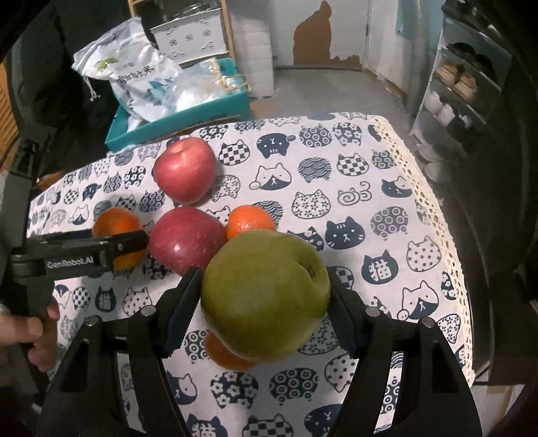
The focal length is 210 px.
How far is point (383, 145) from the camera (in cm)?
22.5
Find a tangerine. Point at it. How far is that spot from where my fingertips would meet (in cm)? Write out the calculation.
Where the fingertips would meet: pixel (261, 274), depth ~ 12.9 cm
Tangerine: pixel (247, 217), depth ~ 17.7 cm
Forward = object depth - fingertip depth = 17.7 - 12.9 = 4.8 cm
Right of the fingertips ~ -1.2 cm
Down from the fingertips ~ -3.6 cm
Total distance = sqrt(forward**2 + right**2 + down**2) = sqrt(4.8**2 + (-1.2)**2 + (-3.6)**2) = 6.1 cm
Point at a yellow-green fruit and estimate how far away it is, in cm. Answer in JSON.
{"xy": [266, 288], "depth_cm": 7.4}
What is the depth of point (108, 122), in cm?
47.1
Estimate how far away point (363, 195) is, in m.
0.207
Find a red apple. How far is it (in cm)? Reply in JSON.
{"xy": [185, 170], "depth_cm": 18.8}
